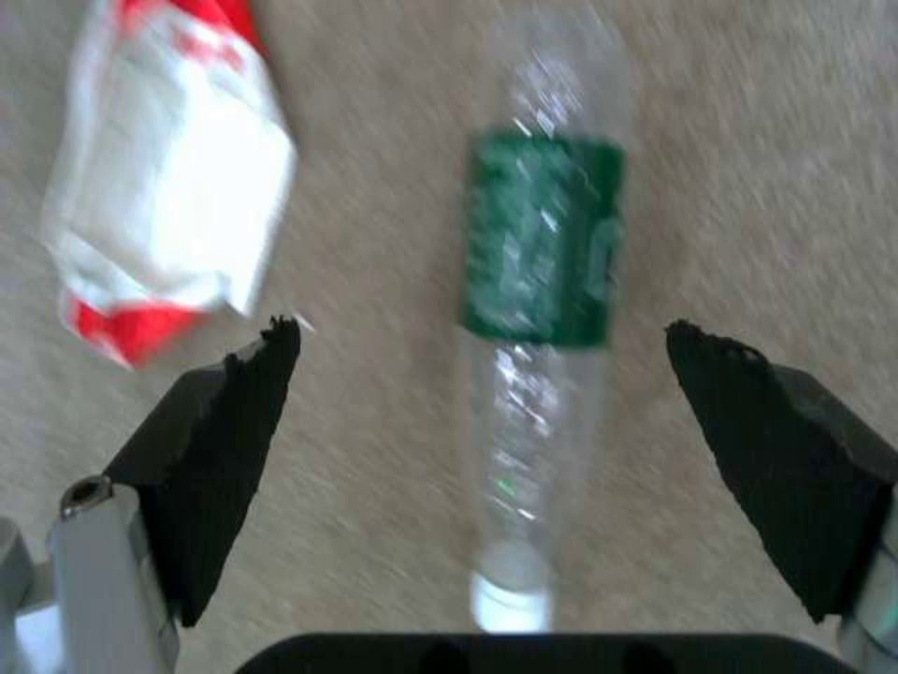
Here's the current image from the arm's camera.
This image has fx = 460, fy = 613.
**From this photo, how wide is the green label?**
5.3 centimetres.

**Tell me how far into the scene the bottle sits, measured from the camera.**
15.0 centimetres.

